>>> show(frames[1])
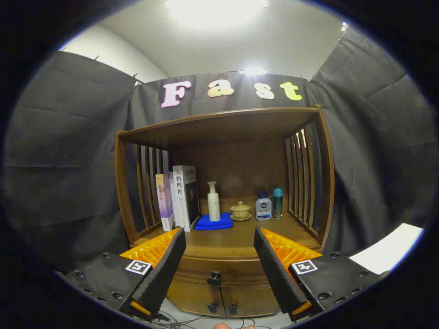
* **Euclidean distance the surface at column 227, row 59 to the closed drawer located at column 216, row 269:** 3173 millimeters
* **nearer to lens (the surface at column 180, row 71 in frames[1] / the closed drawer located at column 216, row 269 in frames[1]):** the closed drawer located at column 216, row 269 in frames[1]
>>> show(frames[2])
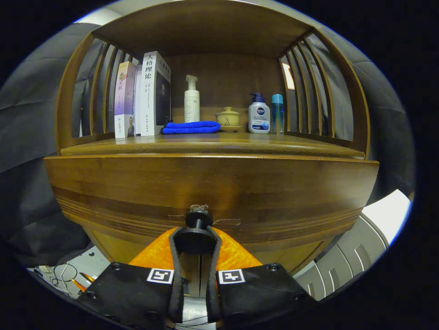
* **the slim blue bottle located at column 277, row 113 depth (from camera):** 397 millimeters
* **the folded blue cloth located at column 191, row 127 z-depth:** 332 millimeters
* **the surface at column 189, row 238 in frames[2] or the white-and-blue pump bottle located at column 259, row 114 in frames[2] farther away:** the white-and-blue pump bottle located at column 259, row 114 in frames[2]
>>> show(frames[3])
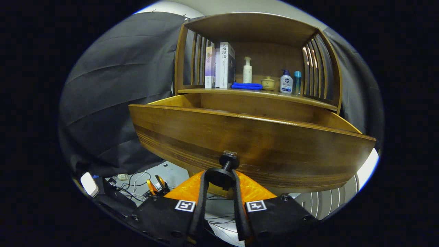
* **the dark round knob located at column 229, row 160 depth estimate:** 139 millimeters
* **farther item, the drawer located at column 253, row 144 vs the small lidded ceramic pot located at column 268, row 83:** the small lidded ceramic pot
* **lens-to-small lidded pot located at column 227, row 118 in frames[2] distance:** 389 millimeters
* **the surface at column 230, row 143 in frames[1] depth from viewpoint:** 637 millimeters
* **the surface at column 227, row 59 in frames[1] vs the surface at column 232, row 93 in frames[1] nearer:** the surface at column 232, row 93 in frames[1]
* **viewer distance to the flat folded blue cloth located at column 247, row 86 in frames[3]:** 440 millimeters
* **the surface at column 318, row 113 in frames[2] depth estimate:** 290 millimeters
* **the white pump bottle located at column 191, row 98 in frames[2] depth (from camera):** 363 millimeters
